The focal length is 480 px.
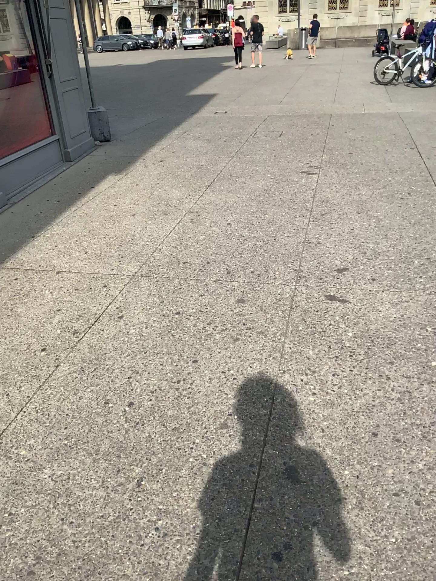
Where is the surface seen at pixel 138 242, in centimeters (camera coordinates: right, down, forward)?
(-64, -33, 391)

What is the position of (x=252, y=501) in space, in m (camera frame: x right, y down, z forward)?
(0.12, 0.77, 1.72)

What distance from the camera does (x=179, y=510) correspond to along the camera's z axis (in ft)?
5.59

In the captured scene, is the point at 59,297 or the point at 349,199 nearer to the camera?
the point at 59,297

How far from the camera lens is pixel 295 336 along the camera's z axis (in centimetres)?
262

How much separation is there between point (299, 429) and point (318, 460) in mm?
181

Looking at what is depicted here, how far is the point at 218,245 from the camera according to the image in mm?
3783

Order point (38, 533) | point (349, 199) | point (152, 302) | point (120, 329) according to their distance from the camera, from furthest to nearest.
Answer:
point (349, 199) → point (152, 302) → point (120, 329) → point (38, 533)

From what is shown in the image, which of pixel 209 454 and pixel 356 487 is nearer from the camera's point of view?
pixel 356 487

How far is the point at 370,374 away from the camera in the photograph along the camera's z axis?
2289 mm

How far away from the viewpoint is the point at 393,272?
3.19m

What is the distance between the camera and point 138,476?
185 centimetres

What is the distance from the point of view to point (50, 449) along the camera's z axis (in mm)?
1997

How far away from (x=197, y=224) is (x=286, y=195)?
1049 millimetres

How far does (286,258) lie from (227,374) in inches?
53.3

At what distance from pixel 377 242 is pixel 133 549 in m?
2.77

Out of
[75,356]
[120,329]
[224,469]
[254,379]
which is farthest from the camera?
[120,329]

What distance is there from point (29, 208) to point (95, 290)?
6.86ft

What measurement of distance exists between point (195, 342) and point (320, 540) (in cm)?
125

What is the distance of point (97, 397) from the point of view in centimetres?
227

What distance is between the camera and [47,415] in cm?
218

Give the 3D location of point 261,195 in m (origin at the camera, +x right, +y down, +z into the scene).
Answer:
(0.44, -0.88, 4.76)

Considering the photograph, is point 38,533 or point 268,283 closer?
point 38,533
